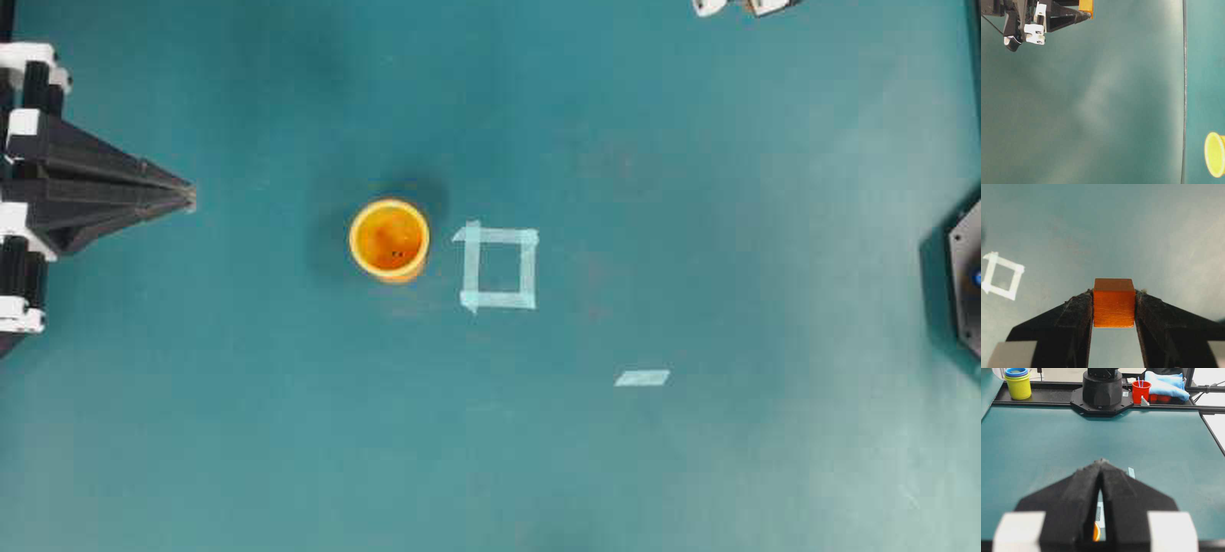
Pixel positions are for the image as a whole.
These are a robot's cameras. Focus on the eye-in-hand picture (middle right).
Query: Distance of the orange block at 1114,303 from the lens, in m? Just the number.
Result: 0.136
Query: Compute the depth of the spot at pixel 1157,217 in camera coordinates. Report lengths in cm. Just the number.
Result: 38.8
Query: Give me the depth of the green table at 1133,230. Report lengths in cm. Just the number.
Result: 39.7
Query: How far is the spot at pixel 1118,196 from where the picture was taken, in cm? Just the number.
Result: 38.0
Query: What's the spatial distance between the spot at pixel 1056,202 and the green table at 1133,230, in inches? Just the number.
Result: 5.0
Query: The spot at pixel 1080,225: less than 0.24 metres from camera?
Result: no
